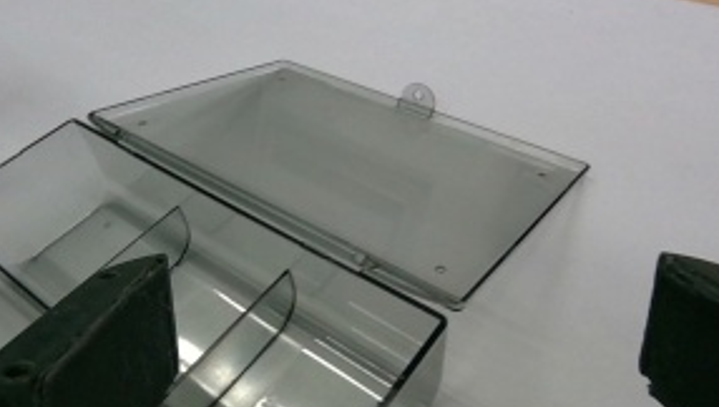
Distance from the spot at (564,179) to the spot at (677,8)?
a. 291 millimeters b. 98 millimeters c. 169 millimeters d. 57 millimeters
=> c
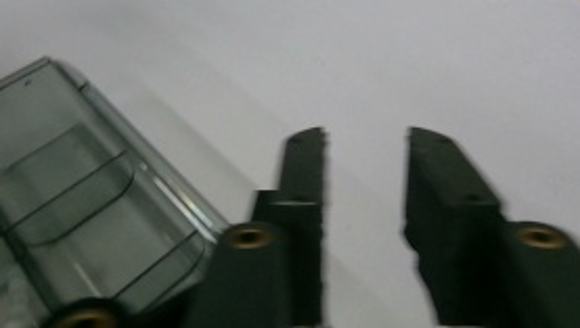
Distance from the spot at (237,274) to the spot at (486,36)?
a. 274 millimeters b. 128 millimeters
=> a
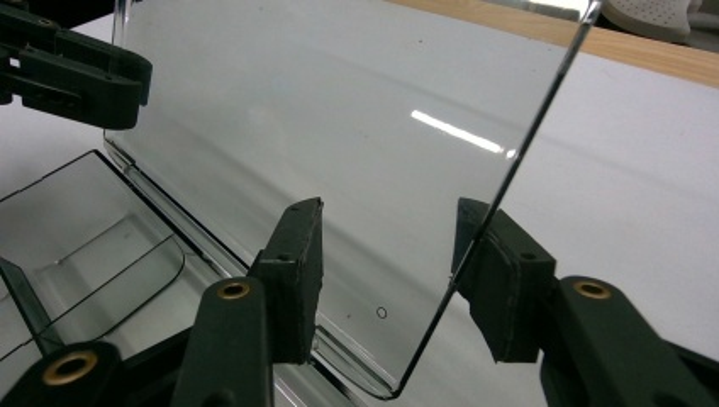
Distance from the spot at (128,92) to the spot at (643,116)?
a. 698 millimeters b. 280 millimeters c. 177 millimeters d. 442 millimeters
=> b
